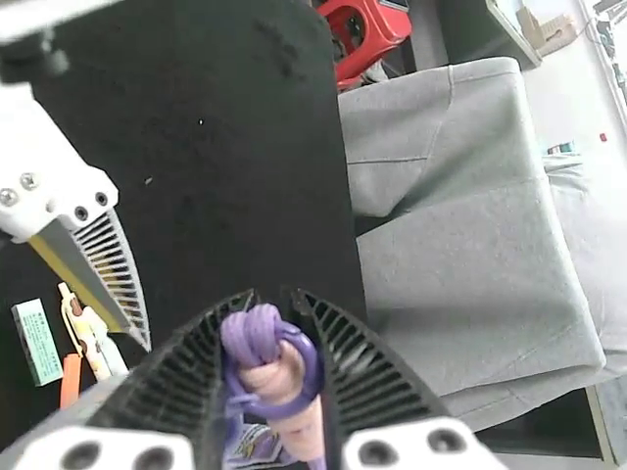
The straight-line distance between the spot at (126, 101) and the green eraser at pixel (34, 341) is 24.7 cm.
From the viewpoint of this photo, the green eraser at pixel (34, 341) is 32.6 cm away.
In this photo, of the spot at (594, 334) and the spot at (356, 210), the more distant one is the spot at (356, 210).
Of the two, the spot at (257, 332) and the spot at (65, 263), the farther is the spot at (65, 263).
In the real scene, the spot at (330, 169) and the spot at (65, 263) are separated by 52.0 cm, point to point.
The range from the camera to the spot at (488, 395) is 64.3 cm.
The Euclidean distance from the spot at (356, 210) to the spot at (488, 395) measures 33.5 cm.
